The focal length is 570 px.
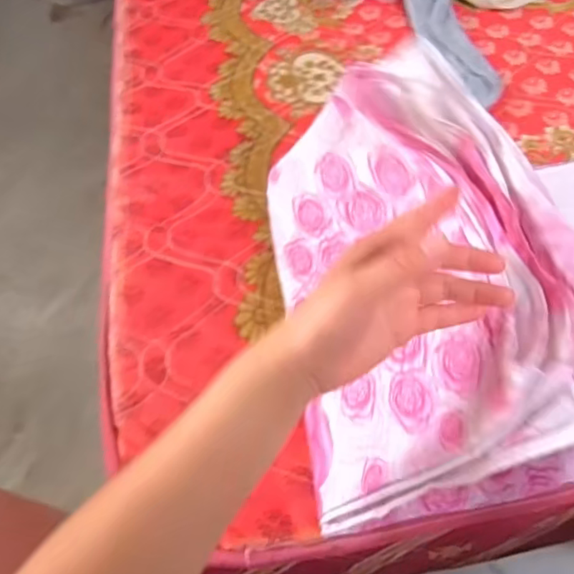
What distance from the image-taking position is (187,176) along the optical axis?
710mm

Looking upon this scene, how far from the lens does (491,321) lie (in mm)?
399

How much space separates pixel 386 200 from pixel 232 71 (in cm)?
44.8

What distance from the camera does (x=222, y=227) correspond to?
65.3 cm

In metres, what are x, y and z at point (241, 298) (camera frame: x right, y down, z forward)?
(-0.045, 0.011, 0.596)

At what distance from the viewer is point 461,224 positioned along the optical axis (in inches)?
16.54

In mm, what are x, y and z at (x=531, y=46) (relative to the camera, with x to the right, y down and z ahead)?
(351, -345, 763)

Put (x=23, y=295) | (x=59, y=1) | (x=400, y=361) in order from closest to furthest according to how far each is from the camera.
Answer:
(x=400, y=361), (x=23, y=295), (x=59, y=1)

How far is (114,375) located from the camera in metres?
0.587

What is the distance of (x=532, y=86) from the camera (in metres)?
0.713

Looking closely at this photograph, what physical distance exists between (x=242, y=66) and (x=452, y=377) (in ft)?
1.944

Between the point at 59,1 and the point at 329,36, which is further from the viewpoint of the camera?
the point at 59,1

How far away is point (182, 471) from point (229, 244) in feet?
1.108

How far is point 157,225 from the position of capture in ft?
2.217

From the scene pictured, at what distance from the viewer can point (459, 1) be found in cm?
83.5

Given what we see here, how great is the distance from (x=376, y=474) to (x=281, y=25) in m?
0.707

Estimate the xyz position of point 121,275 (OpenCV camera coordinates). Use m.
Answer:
(-0.177, -0.015, 0.644)

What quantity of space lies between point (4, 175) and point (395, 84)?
1.246m

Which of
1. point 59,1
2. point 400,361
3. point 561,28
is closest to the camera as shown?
point 400,361

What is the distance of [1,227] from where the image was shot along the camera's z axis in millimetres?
1348

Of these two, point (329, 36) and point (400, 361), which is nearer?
point (400, 361)

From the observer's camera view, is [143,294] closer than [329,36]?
Yes

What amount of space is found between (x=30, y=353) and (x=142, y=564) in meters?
0.958
